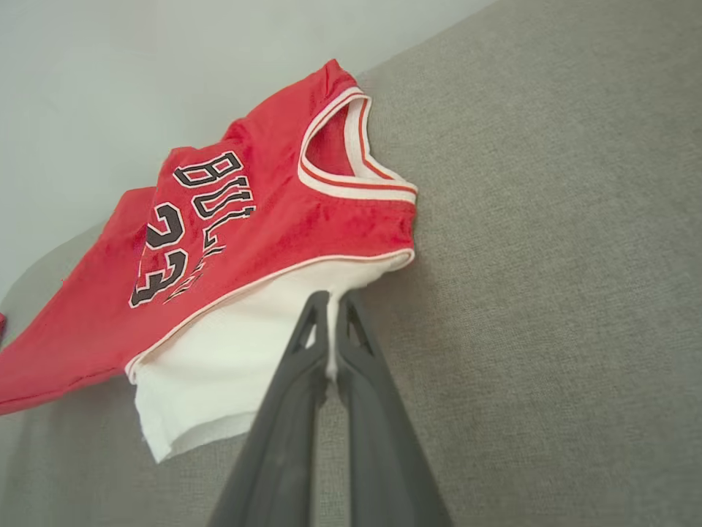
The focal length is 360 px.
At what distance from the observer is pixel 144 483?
24.7 cm

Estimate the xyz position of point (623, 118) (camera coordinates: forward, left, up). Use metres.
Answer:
(0.224, -0.166, 0.088)

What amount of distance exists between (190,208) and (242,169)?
6.3 centimetres

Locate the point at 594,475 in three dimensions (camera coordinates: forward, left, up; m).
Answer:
(0.149, -0.106, -0.092)

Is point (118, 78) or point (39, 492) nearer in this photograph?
point (39, 492)

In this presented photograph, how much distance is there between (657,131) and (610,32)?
4.26 inches

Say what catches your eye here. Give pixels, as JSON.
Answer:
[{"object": "garment", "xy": [219, 241]}]

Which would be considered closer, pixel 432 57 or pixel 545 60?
pixel 545 60

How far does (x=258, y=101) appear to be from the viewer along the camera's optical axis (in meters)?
0.58

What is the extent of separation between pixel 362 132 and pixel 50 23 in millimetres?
478

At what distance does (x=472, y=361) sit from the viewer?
190 millimetres

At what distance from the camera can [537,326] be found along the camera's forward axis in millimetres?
184

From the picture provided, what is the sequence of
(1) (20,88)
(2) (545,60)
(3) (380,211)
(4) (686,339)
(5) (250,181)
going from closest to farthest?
(4) (686,339)
(3) (380,211)
(2) (545,60)
(5) (250,181)
(1) (20,88)

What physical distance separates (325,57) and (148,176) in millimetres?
381

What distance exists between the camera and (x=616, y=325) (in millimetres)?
170

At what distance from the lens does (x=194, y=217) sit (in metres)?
0.34

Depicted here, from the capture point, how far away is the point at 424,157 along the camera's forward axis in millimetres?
275

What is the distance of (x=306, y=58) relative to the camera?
537 millimetres
